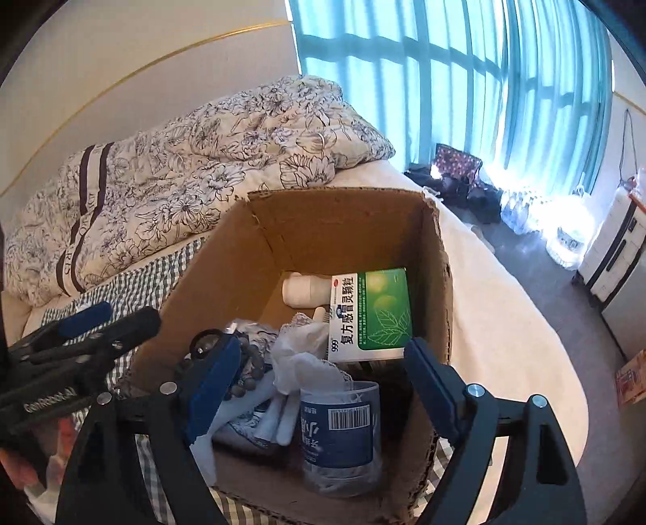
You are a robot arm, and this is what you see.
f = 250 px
closer to camera: point column 342, row 357 or point column 499, row 94?
Point column 342, row 357.
closer to camera: point column 333, row 274 or point column 162, row 240?
Point column 333, row 274.
closer to camera: point column 407, row 300 or point column 398, row 81?
Point column 407, row 300.
Report the depth value at point column 337, row 421. A rough figure will do.
Around 14 cm.
How far would I have to move to get from point column 499, row 94 to point column 337, row 421 in a straight line? A rough figure will do.
Around 226 cm.
